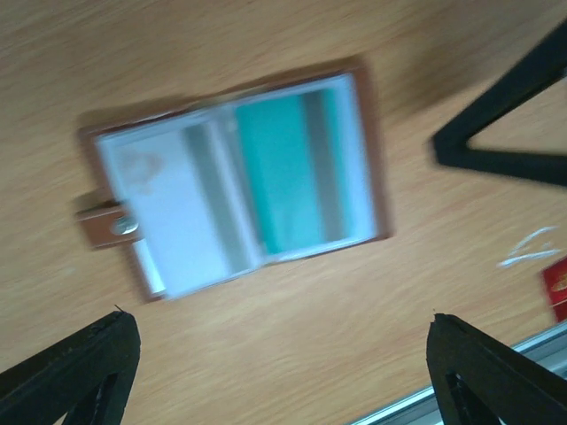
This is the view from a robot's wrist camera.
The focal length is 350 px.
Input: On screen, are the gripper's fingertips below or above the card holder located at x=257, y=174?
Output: below
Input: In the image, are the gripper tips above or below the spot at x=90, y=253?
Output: below
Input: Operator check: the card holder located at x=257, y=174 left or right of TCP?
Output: left
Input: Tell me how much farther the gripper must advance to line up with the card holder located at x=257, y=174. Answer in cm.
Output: 10.5
